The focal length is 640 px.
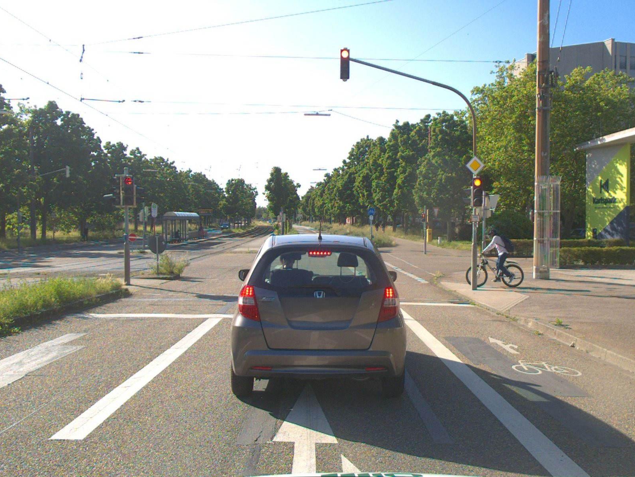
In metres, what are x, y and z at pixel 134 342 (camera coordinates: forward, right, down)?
(9.26, -2.62, 1.41)

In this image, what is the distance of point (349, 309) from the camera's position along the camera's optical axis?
5.77m

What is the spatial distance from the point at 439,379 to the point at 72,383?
391 centimetres

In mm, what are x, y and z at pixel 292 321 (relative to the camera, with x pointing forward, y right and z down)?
(5619, -214, 689)

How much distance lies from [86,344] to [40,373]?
191cm

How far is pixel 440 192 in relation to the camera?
171ft

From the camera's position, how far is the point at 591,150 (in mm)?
51622

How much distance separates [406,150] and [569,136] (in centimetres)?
1866

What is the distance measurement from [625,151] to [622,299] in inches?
1474

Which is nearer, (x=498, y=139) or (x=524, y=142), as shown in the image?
(x=524, y=142)

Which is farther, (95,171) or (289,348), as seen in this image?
(95,171)

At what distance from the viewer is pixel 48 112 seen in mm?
68356

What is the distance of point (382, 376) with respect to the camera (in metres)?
5.68

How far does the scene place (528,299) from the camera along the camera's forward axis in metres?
15.8

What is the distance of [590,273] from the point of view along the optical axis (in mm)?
25478

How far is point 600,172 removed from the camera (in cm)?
5056

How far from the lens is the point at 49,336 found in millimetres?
9768

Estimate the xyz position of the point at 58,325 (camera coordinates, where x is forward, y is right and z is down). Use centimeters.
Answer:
(1102, -438, 140)

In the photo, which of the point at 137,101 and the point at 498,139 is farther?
the point at 498,139

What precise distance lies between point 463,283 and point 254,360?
52.8 ft

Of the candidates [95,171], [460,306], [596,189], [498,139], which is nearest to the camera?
[460,306]

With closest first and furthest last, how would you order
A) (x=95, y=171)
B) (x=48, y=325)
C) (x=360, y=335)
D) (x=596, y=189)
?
1. (x=360, y=335)
2. (x=48, y=325)
3. (x=596, y=189)
4. (x=95, y=171)

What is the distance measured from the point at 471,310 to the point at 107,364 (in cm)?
854
